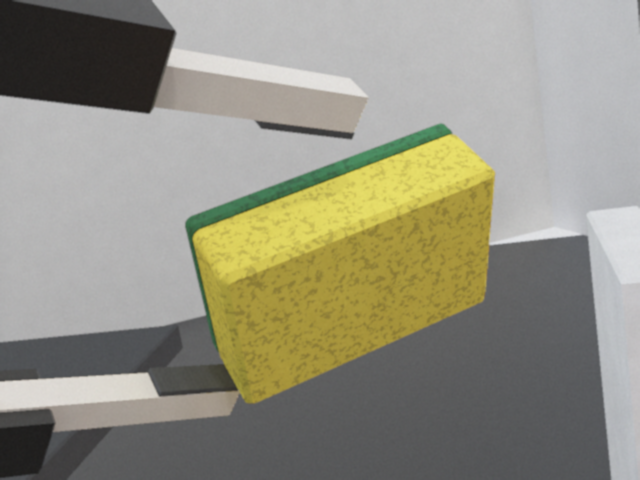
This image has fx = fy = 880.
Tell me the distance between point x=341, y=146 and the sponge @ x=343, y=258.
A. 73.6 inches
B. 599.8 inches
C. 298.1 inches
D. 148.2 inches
D
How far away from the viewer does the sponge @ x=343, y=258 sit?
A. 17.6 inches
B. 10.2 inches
B
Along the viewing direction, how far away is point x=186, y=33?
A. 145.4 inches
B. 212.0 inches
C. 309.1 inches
A
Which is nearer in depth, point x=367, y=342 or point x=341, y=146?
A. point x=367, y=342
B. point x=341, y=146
A
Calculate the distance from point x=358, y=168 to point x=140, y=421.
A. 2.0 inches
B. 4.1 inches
B
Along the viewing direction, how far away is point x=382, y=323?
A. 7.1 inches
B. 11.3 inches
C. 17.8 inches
B
